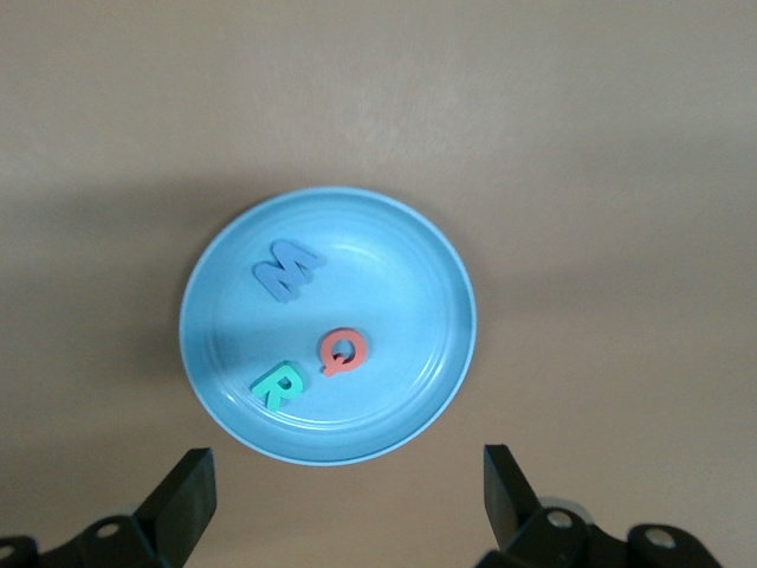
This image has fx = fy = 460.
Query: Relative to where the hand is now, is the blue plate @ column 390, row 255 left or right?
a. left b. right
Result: b. right
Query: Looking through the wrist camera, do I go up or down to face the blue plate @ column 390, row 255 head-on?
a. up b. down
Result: a. up
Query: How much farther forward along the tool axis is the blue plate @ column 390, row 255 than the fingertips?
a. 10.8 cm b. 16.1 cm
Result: b. 16.1 cm
